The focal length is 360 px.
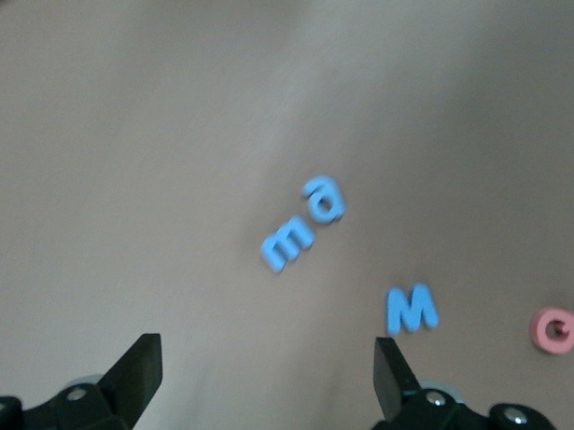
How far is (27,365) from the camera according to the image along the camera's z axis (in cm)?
26.1

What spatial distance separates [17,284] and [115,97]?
0.157 metres

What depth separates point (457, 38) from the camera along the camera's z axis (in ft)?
0.955

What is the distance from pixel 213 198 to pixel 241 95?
8.3 centimetres

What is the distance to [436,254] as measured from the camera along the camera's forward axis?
0.912 ft

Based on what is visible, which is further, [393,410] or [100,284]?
[100,284]

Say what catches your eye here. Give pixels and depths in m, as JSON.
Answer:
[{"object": "red letter", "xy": [555, 328], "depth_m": 0.274}]

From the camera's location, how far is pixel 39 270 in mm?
266

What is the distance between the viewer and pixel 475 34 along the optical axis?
0.958 feet

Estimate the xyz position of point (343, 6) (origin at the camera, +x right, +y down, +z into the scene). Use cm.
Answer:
(4.5, -16.8, 28.9)

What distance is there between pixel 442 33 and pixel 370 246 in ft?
0.603

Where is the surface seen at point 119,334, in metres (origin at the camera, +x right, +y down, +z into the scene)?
(-0.123, 0.088, 0.265)

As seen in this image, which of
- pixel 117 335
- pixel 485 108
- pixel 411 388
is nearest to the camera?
pixel 411 388

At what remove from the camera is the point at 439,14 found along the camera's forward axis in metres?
0.292

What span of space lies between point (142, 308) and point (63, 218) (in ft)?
0.293

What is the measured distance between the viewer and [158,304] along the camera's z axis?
0.267 metres

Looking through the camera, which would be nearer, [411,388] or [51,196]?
[411,388]

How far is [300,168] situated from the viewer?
0.914ft
